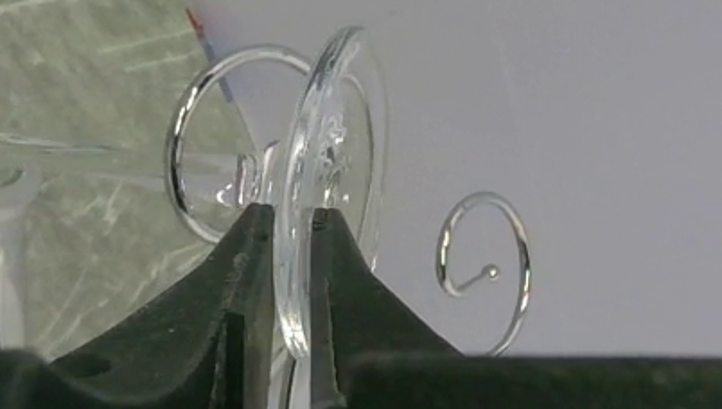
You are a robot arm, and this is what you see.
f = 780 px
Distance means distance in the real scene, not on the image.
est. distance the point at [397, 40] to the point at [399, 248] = 19 centimeters
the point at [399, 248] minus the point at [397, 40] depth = 13 centimeters
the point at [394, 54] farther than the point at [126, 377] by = 45 centimeters
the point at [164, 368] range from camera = 8 centimeters
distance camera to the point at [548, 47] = 46 centimeters
